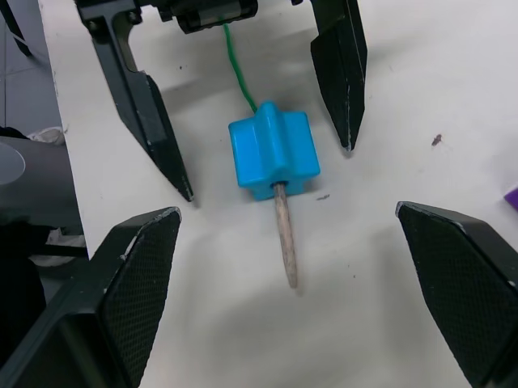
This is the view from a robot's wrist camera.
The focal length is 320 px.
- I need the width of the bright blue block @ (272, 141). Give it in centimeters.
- 3.2 cm
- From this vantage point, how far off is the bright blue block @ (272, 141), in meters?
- 0.121 m
